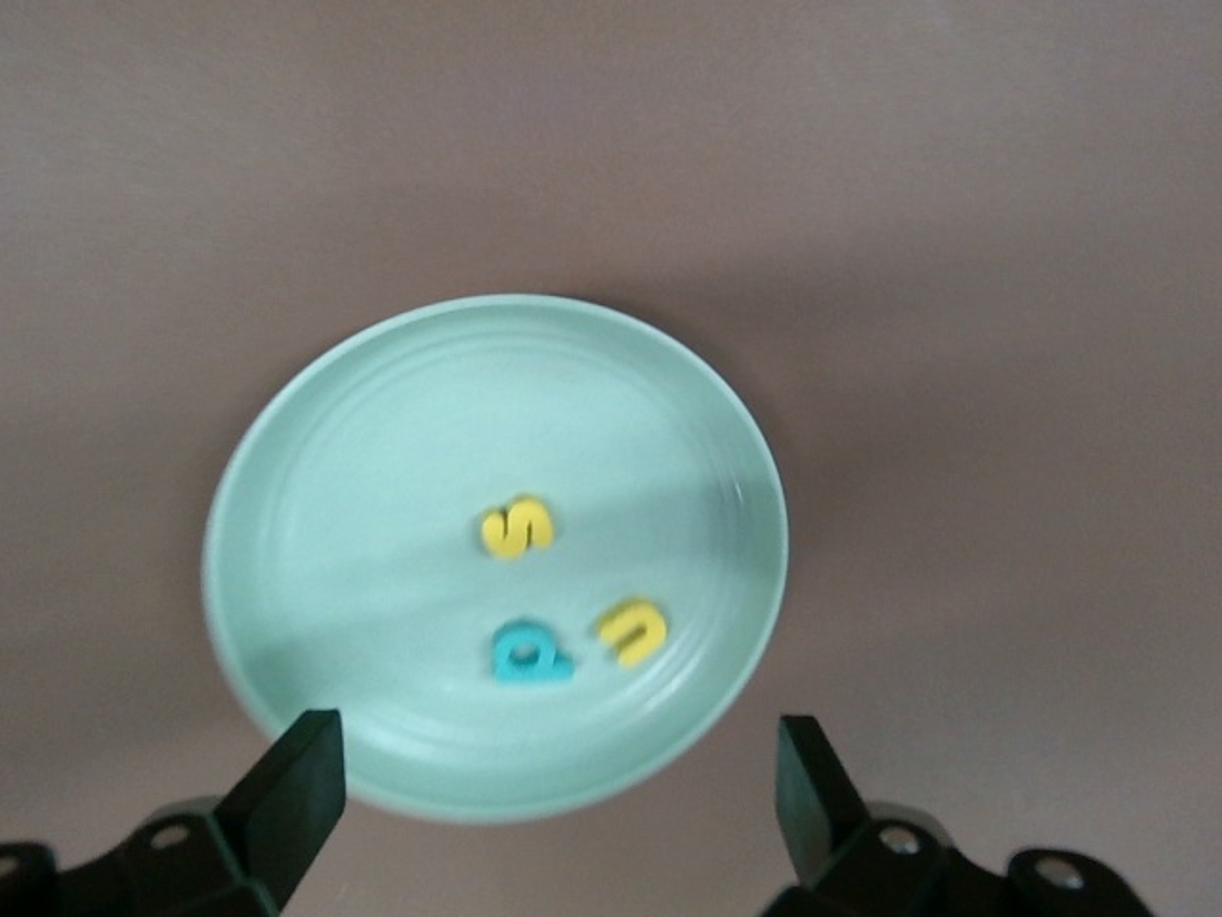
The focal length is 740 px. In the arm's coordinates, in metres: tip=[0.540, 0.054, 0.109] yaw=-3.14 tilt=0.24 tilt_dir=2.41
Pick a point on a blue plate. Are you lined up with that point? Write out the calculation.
Blue plate: pixel (358, 593)
Going straight down, the gripper lands at: (526, 542)
Error right in the image ≈ -0.061 m
Error up in the image ≈ -0.016 m
Image right, in the arm's axes = (cos(yaw), sin(yaw)) = (cos(-3.14), sin(-3.14)) = (-1.000, -0.002)
Image up, in the arm's axes = (-sin(yaw), cos(yaw)) = (0.002, -1.000)
Move = error right · image right + error up · image up = -0.061 · (-1.000, -0.002) + (-0.016) · (0.002, -1.000) = (0.061, 0.016) m
New position = tip + move = (0.540, 0.054) + (0.061, 0.016) = (0.601, 0.070) m
Distance to move = √(0.061² + 0.016²) = 0.063 m
Lined up (within 0.02 m)? 0.063 ≥ 0.02, so no
